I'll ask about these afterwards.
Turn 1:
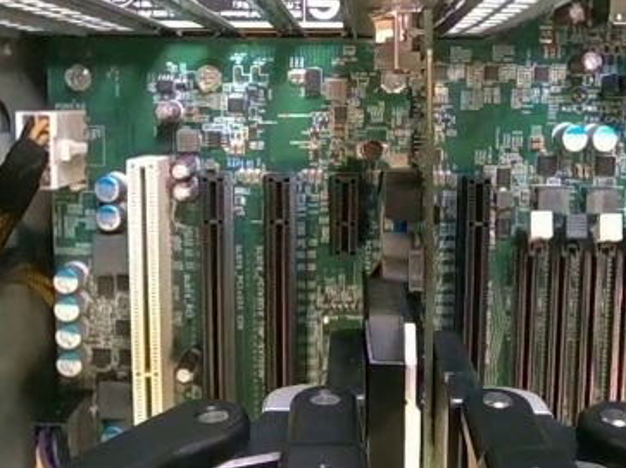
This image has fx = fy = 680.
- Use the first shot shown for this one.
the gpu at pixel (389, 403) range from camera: 131 mm.
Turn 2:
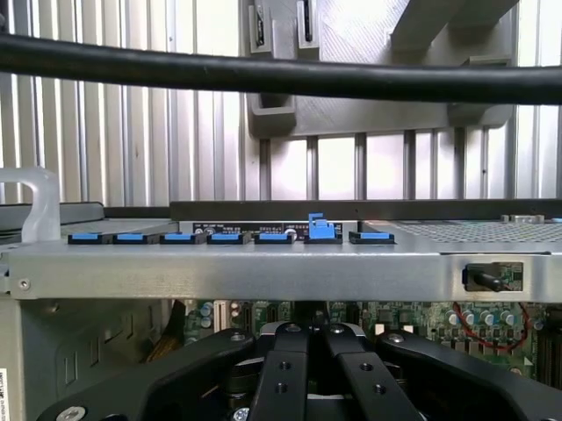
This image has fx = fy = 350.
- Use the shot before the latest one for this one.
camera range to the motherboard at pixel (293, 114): 216 mm.
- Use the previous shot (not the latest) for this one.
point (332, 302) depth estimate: 225 mm.
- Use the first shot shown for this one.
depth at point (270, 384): 227 mm.
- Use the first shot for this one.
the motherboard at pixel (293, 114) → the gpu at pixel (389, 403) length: 112 mm.
